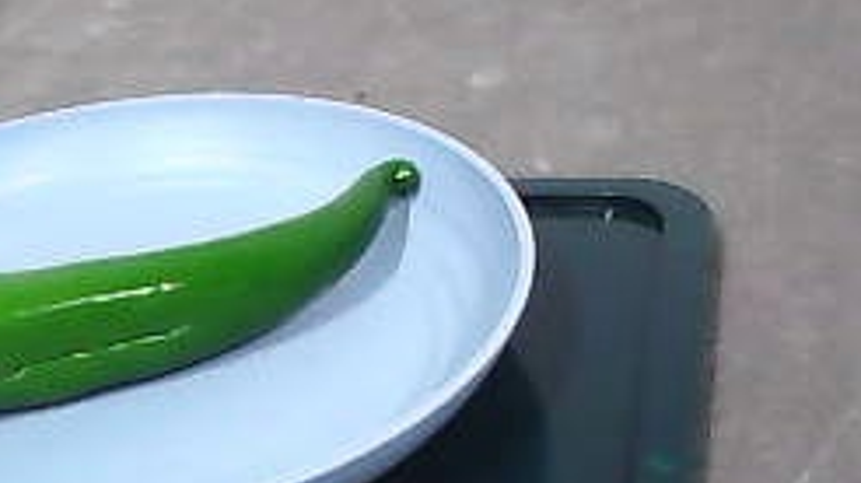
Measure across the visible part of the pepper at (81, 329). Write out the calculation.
Real span ≈ 2.9 cm
Opposite edges: (65, 264), (96, 390)
Span in pixels = √((96 - 65)² + (390 - 264)²) = 130 px
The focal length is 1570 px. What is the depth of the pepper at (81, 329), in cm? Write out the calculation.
Distance = focal length × real span / span in pixels = 1570 × 2.9 / 130 = 35.0 cm
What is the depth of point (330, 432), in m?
0.344
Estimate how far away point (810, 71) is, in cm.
48.1
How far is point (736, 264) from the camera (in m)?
0.398
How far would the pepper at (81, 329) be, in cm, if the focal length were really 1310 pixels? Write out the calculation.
Distance = focal length × real span / span in pixels = 1310 × 2.9 / 130 = 29.2 cm
